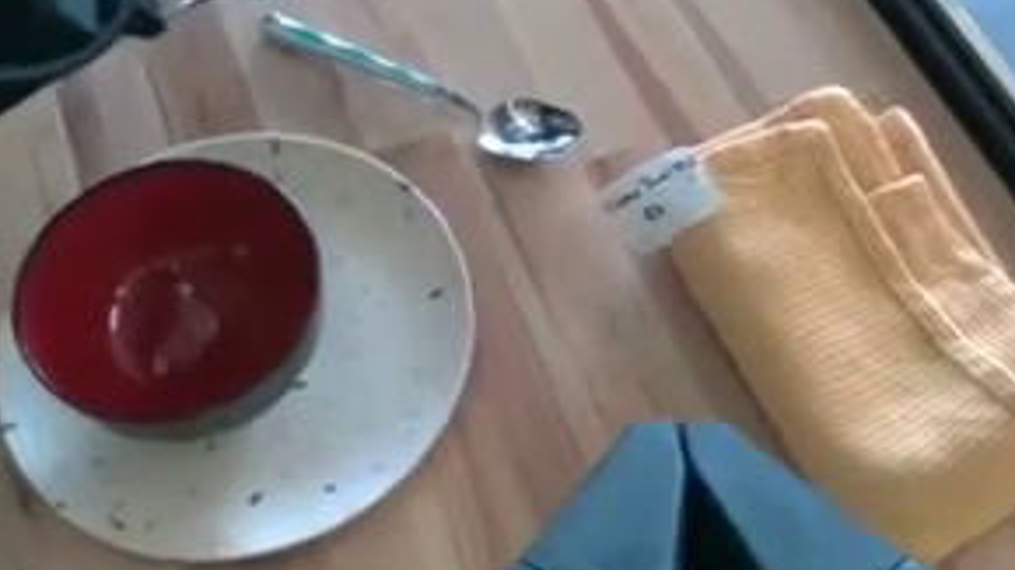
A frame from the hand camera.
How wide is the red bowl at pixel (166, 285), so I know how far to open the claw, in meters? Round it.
0.11 meters.
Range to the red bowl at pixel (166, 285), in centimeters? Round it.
47 centimeters.
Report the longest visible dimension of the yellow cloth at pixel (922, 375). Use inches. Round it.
8 inches.
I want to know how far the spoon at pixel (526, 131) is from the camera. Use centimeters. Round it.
56 centimeters.
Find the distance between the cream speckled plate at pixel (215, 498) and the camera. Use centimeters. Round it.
46 centimeters.
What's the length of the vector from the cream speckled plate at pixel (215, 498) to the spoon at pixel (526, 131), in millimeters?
222 millimeters.
